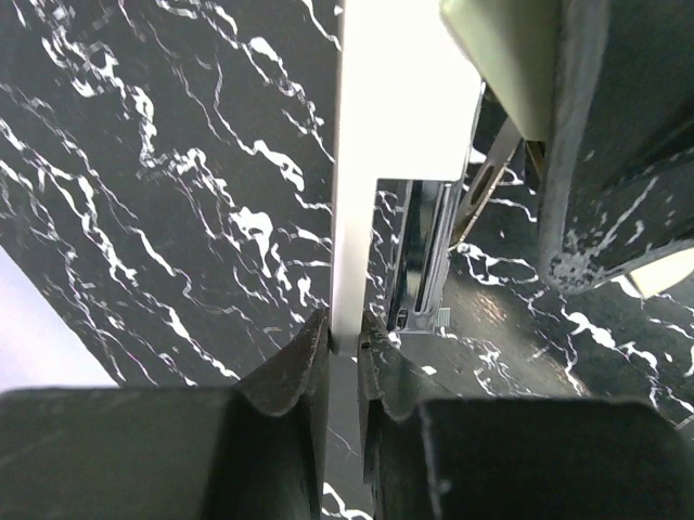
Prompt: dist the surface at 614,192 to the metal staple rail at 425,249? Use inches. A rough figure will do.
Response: 2

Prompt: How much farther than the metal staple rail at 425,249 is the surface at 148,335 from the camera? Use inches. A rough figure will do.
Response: 11

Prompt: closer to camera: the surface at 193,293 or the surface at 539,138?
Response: surface at 539,138

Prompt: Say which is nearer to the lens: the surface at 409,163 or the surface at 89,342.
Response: surface at 409,163

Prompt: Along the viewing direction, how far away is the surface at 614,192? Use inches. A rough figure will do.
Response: 3

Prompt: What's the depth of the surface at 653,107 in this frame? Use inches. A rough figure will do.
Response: 3

